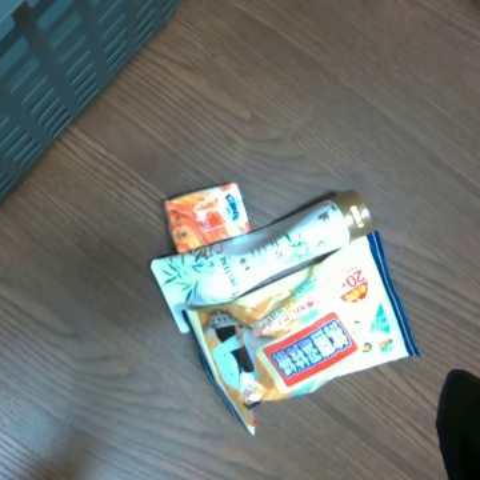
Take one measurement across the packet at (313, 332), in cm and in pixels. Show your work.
Physical span ~ 20.3 cm
Endpoints: (210, 376), (398, 297)
Apparent span = sqrt((398 - 210)**2 + (376 - 297)**2) = 204 px
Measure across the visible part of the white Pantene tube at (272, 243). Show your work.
Physical span ~ 21.2 cm
Endpoints: (165, 298), (362, 199)
Apparent span = sqrt((362 - 165)**2 + (298 - 199)**2) = 220 px
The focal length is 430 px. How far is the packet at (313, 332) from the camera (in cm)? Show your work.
Depth = focal length * physical span / apparent span = 430 * 20.3 / 204 = 42.8 cm
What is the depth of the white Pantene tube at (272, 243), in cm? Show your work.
Depth = focal length * physical span / apparent span = 430 * 21.2 / 220 = 41.4 cm
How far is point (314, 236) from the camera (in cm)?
40.4
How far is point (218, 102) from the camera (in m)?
0.45
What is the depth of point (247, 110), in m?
0.45
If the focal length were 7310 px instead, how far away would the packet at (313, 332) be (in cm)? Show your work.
Depth = focal length * physical span / apparent span = 7310 * 20.3 / 204 = 727.4 cm
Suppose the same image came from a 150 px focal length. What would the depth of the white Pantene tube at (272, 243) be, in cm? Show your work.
Depth = focal length * physical span / apparent span = 150 * 21.2 / 220 = 14.5 cm
